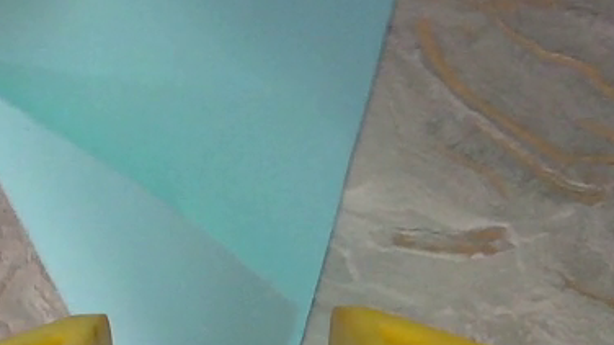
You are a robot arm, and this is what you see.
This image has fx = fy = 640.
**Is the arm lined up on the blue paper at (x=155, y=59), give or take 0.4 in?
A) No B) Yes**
A) No

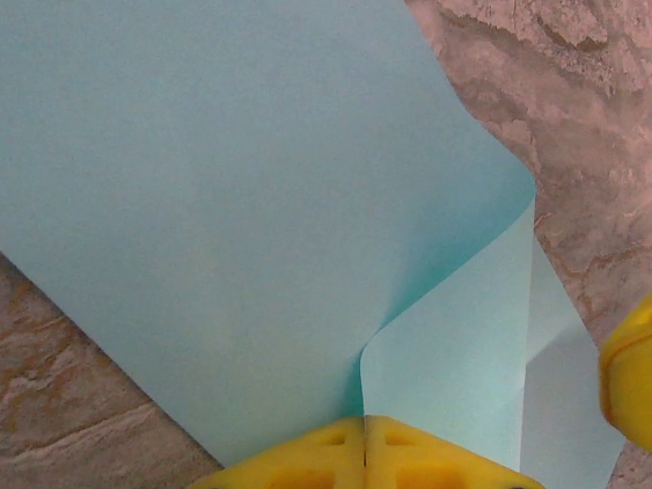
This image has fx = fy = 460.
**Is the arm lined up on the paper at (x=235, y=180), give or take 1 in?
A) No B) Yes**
A) No

